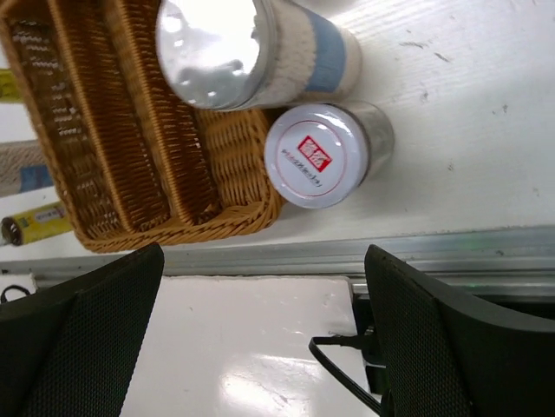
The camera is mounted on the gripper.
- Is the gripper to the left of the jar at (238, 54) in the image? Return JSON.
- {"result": false}
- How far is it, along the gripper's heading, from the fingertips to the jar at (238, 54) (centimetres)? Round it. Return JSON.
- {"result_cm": 6}
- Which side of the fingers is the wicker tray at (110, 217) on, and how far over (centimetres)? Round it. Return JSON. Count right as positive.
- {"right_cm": -21}
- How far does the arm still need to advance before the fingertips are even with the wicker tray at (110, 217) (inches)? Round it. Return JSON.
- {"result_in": 7}
